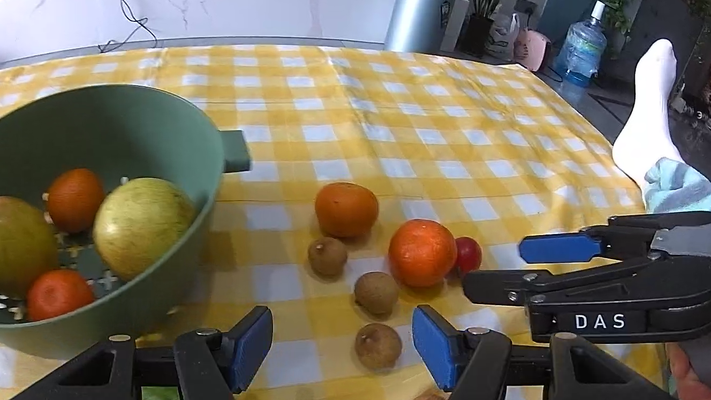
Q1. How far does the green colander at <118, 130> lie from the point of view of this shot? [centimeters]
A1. 25.6 cm

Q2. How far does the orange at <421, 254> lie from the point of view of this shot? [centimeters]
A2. 24.6 cm

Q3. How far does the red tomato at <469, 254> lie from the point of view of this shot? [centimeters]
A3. 27.2 cm

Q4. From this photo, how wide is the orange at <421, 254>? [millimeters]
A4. 44 mm

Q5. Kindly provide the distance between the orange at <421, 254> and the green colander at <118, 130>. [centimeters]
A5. 23.0 cm

